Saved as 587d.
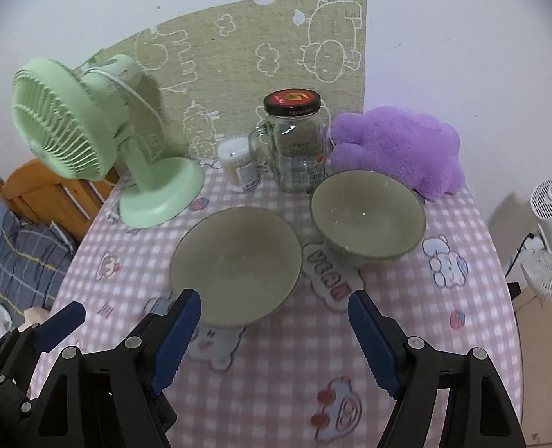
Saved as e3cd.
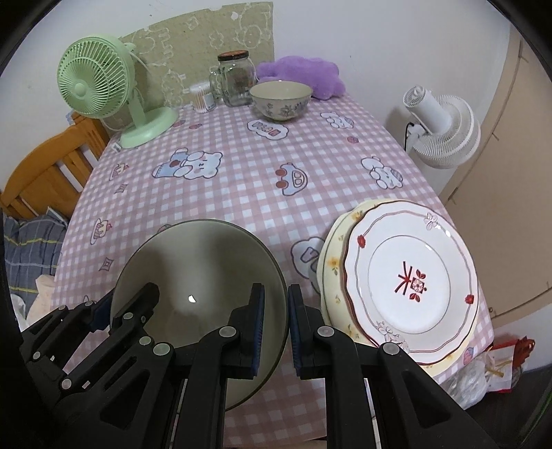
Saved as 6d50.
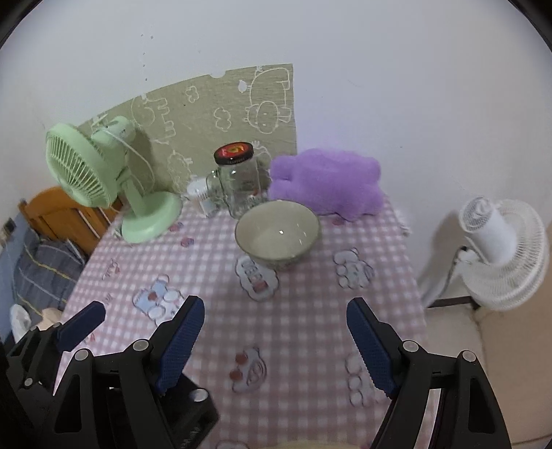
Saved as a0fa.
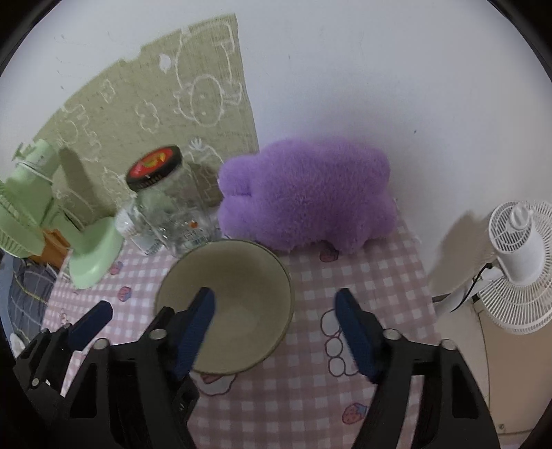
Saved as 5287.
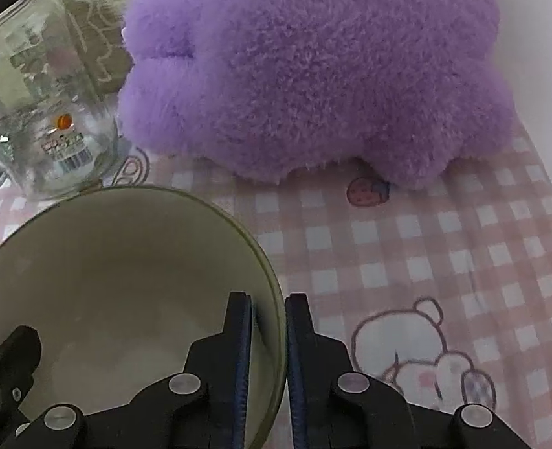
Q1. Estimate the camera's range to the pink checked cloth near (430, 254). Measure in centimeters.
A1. 19.3 centimeters

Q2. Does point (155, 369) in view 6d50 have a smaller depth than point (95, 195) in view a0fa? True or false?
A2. true

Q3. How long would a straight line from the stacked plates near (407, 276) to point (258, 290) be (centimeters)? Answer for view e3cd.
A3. 17.4 centimeters

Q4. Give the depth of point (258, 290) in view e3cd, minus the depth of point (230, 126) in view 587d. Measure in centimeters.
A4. -28.7 centimeters

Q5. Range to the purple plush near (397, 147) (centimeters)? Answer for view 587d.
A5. 29.1 centimeters

